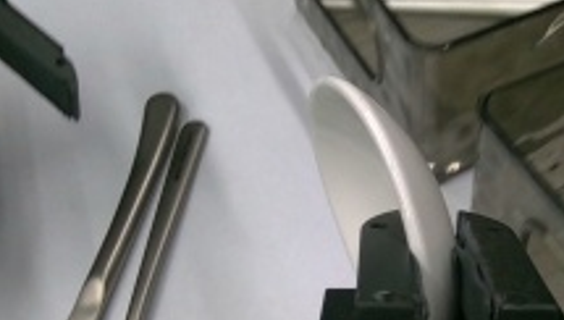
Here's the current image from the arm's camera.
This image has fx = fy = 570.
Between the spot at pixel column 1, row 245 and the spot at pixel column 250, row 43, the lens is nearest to the spot at pixel column 1, row 245.
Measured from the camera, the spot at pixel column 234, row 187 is 10.3 inches away.
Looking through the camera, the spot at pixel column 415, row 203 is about 3.6 inches away.
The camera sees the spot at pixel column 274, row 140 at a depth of 10.8 inches.
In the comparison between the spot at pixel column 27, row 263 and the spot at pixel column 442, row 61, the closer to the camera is the spot at pixel column 442, row 61.
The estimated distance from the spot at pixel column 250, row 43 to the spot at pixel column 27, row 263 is 6.2 inches.
